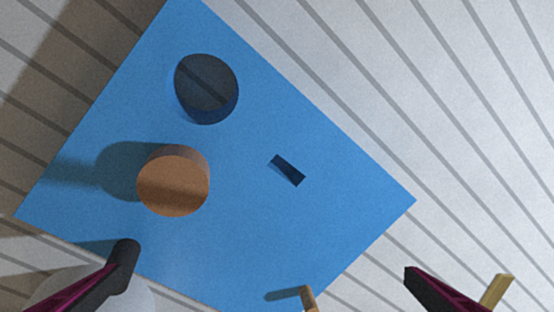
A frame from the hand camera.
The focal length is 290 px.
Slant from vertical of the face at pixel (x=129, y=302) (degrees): 0°
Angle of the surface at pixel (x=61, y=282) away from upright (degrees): 0°
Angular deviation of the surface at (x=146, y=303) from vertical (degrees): 0°
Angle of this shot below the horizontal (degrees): 66°
